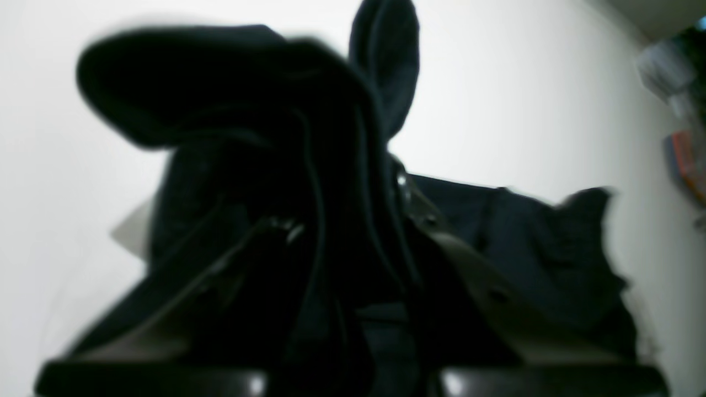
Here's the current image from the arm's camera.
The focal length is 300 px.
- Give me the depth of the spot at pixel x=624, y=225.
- 15.0 inches, roughly.
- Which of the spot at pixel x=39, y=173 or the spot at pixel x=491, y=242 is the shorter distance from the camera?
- That would be the spot at pixel x=39, y=173.
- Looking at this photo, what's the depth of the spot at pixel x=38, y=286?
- It's about 6.1 inches away.
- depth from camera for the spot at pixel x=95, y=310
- It's about 6.3 inches away.
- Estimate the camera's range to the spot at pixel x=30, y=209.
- I'd estimate 6.4 inches.
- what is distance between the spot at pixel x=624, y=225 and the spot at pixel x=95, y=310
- Somewhere around 21.0 inches.
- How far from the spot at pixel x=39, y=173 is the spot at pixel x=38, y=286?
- Around 2.5 inches, point to point.
